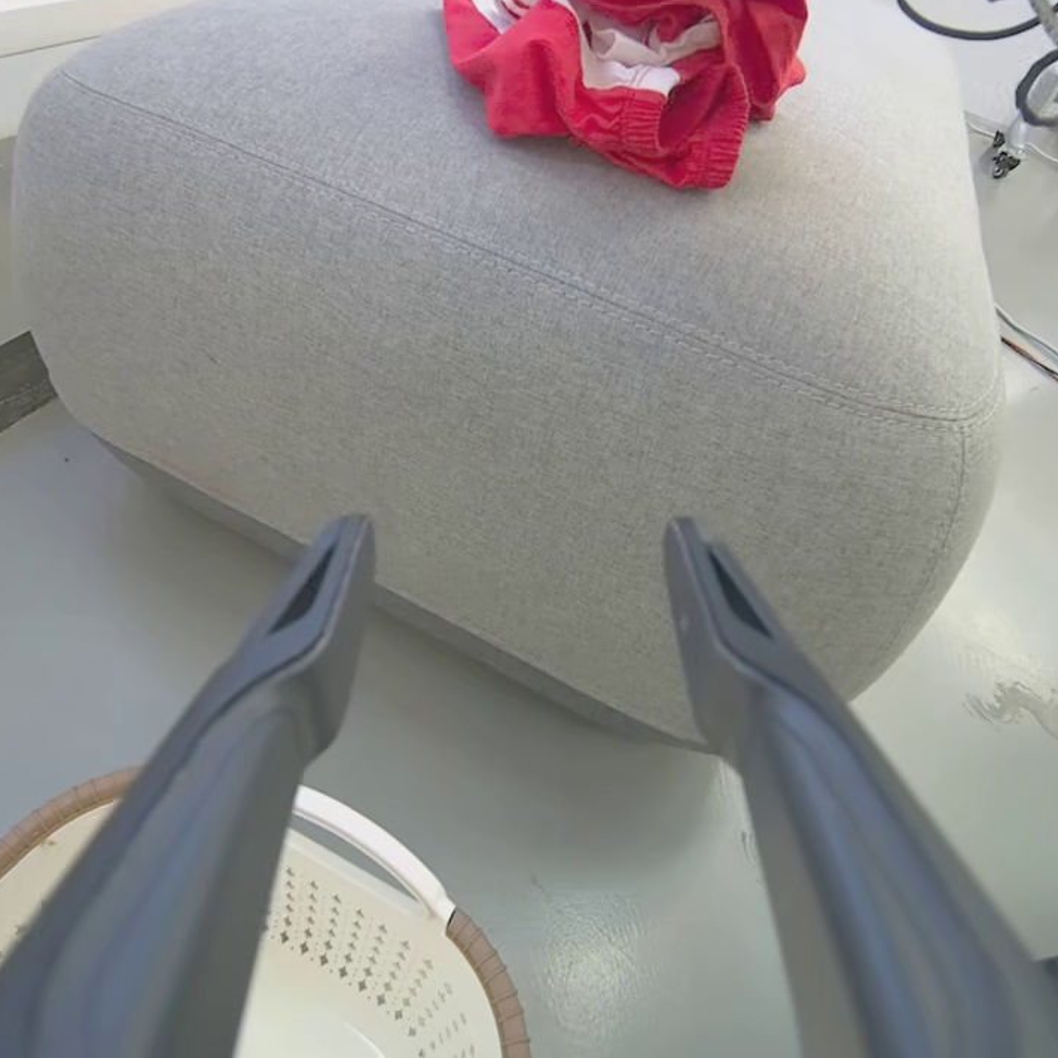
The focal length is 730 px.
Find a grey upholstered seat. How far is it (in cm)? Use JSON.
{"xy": [398, 319], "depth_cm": 31.9}
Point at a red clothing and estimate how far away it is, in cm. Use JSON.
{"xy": [636, 70], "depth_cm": 30.6}
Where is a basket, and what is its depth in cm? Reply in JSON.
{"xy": [378, 981], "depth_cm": 35.8}
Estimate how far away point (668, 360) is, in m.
0.30
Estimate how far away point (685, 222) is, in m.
0.32
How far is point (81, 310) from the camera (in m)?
0.40
